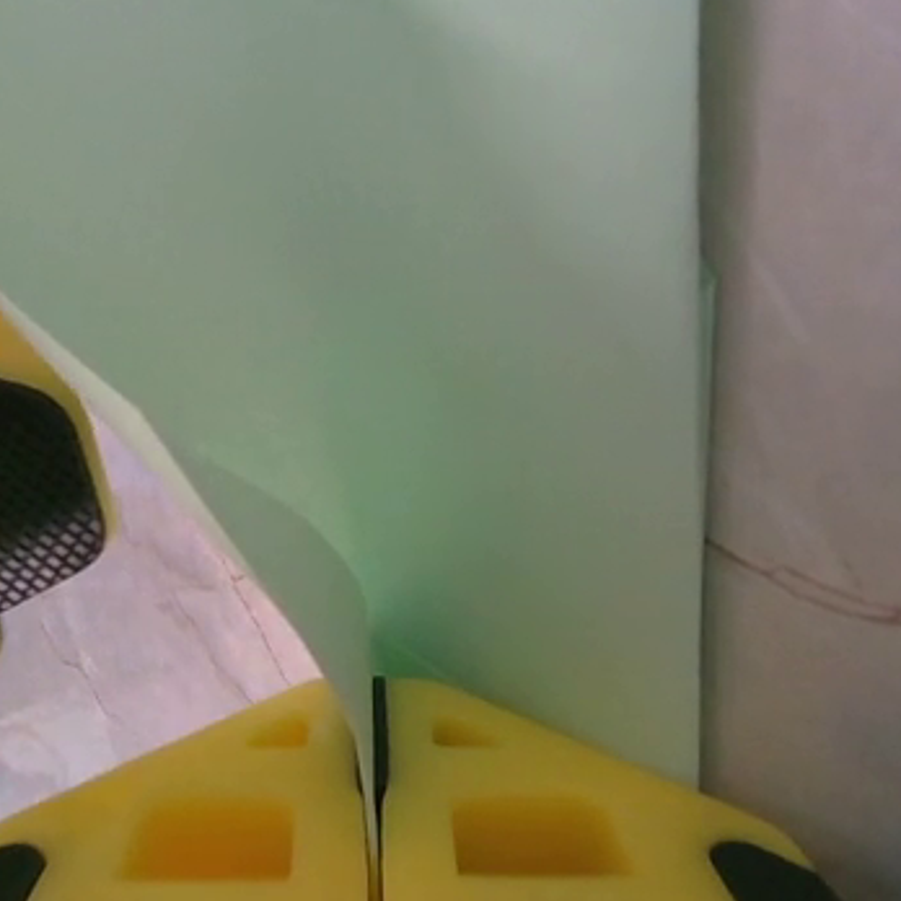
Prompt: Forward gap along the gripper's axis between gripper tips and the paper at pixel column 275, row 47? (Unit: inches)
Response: About 0.6 in.

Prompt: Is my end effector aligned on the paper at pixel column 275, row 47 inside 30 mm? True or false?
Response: False.

